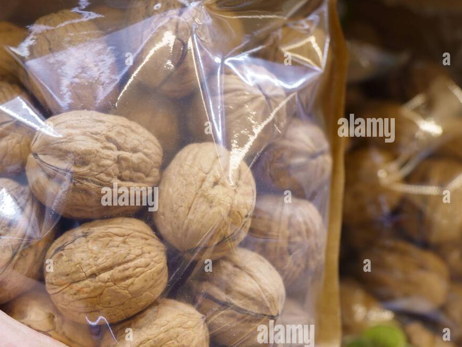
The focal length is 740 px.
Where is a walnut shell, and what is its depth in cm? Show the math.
Location: (92, 163)
Edge pixels: (26, 163), (160, 165)
Apparent size = √((160 − 26)² + (165 − 163)²) = 134 px
Real size ≈ 4.1 cm
Depth = focal length × real size / apparent size = 740 × 4.1 / 134 = 22.6 cm
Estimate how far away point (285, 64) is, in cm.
26.5
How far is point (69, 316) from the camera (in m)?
0.226
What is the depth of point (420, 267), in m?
0.311
